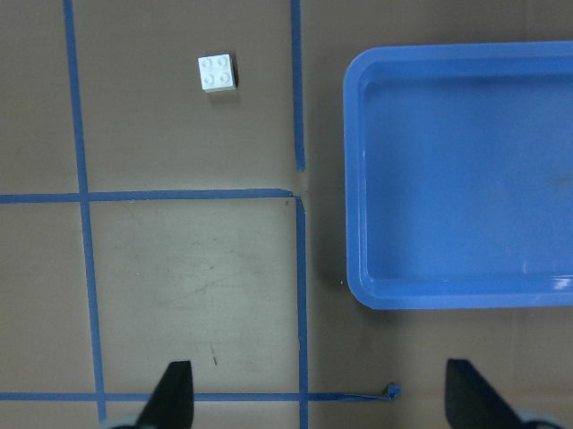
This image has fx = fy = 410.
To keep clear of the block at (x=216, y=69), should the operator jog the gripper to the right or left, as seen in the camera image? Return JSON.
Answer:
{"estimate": "right"}
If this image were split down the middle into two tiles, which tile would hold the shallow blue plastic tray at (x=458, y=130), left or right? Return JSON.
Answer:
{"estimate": "right"}
